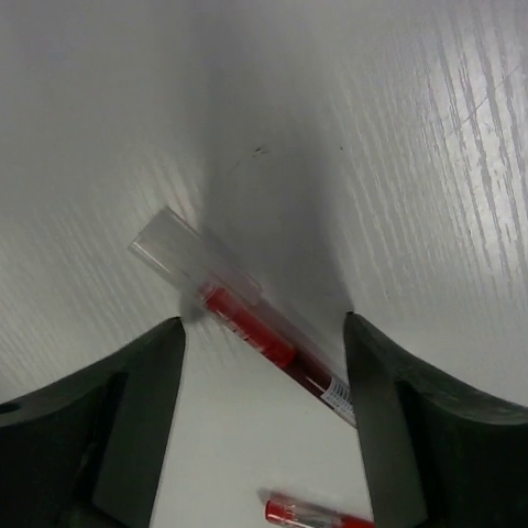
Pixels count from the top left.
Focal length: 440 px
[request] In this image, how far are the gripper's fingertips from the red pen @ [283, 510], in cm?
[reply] Looks like 9.8 centimetres.
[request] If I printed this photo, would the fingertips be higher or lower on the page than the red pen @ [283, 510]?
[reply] The fingertips are higher in the photo.
